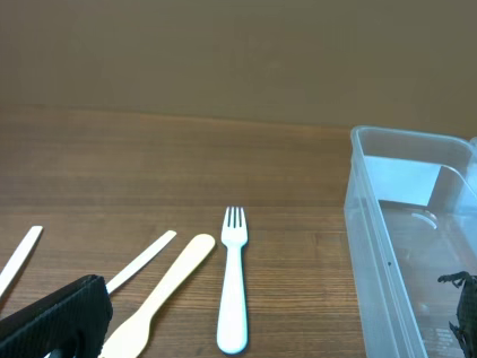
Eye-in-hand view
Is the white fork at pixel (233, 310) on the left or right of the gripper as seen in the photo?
left
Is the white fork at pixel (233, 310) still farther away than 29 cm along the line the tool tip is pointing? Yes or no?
No.
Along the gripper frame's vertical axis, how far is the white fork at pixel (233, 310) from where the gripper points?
Down 15.7 cm.
